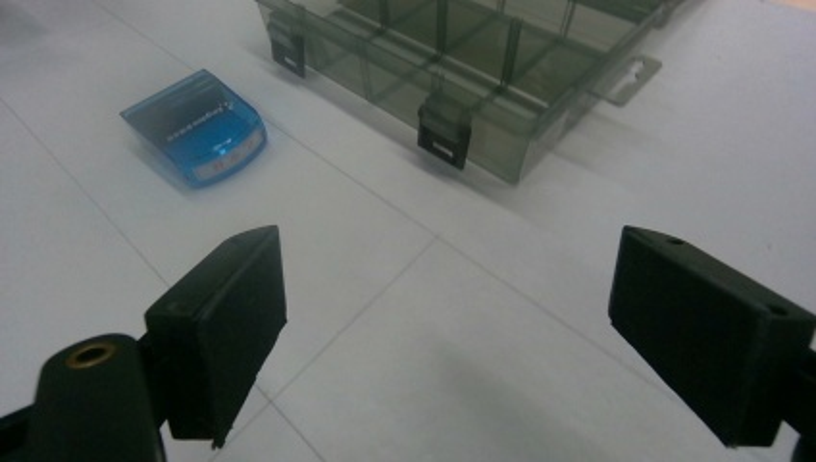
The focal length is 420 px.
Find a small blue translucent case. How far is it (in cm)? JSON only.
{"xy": [193, 120], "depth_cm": 20.5}
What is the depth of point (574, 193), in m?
0.199
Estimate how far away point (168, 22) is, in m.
0.298
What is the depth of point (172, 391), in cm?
6.6
